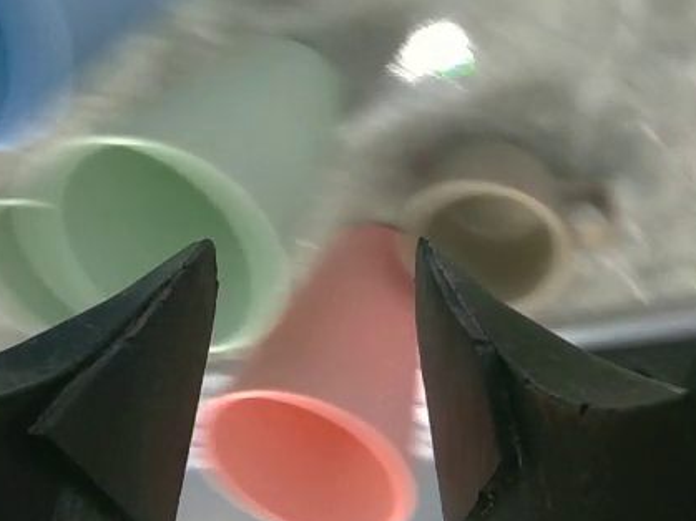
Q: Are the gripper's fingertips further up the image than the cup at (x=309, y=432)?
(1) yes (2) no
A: (1)
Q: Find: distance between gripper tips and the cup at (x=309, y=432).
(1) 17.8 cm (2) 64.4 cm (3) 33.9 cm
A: (1)
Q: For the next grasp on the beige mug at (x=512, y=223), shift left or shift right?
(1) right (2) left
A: (1)
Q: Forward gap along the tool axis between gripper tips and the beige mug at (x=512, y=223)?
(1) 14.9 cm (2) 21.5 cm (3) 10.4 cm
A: (3)
